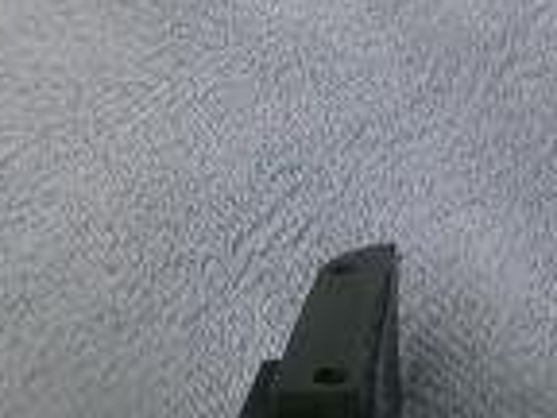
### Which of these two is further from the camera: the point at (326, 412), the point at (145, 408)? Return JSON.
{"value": "point at (145, 408)"}

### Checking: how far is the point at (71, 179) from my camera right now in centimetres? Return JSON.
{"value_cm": 19.3}

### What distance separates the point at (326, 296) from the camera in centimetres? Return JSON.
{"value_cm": 9.2}

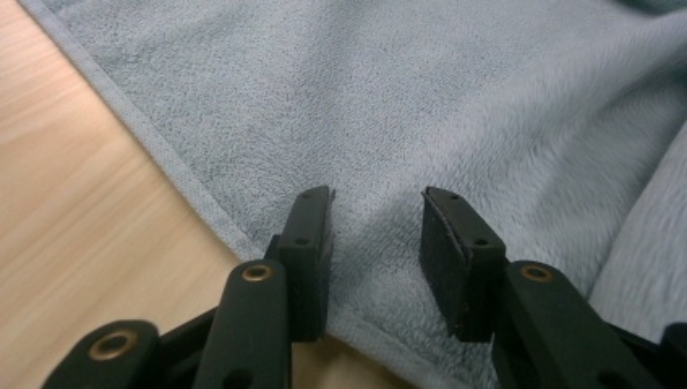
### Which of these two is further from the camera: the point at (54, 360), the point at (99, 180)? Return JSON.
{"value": "point at (99, 180)"}

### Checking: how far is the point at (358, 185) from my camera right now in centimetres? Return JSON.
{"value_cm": 11.0}

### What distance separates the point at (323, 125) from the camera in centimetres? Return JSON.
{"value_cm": 12.6}

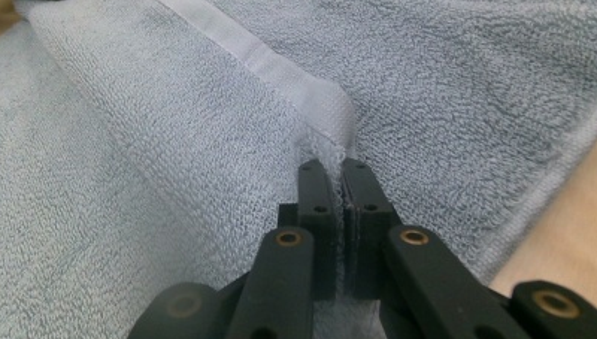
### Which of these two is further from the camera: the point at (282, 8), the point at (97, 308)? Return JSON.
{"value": "point at (282, 8)"}

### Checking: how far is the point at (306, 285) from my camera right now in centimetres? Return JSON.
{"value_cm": 5.6}

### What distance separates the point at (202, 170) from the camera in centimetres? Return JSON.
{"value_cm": 13.4}

